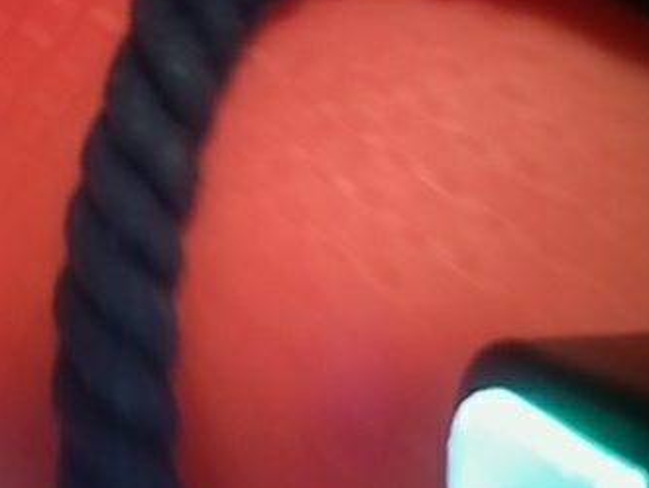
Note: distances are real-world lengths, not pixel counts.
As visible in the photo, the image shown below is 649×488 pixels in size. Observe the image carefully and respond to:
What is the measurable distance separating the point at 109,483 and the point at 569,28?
11.1cm

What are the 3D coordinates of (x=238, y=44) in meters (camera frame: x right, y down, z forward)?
(-0.014, -0.035, 0.111)

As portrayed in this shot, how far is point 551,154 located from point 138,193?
7.4cm

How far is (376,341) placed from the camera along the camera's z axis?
0.389 ft

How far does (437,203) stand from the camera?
120 mm

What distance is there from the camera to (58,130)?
0.113m

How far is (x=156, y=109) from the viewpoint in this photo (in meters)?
0.107

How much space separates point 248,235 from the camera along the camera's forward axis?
117 mm

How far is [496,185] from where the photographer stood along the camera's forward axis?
4.75 inches

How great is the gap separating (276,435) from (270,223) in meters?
0.037

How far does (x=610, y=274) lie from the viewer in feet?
0.381

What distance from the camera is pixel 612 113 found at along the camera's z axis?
12.3cm

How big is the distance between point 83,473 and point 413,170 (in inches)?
2.96

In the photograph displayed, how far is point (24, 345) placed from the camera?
0.112m

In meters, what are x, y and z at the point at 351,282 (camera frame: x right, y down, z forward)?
(0.005, 0.007, 0.118)

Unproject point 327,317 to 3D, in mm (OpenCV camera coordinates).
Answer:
(1, 13, 118)

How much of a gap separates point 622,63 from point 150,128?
0.282ft

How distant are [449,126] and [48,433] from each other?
89mm
